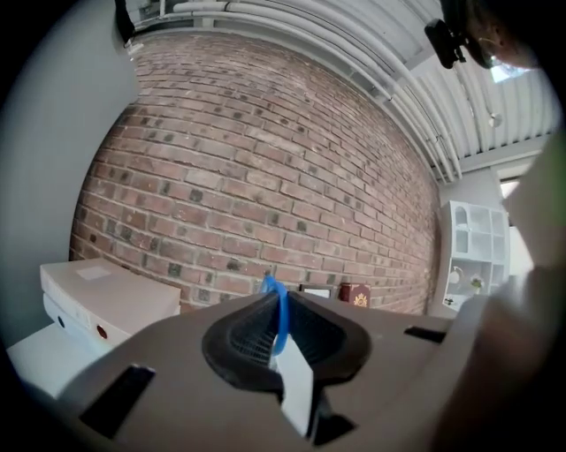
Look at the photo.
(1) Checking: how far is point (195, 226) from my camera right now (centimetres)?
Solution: 36.1 cm
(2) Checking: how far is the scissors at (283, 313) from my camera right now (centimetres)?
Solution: 9.9 cm
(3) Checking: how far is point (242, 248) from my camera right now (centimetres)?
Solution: 40.5 cm
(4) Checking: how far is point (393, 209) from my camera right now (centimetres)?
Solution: 72.4 cm
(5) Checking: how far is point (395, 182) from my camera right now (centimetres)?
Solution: 76.7 cm
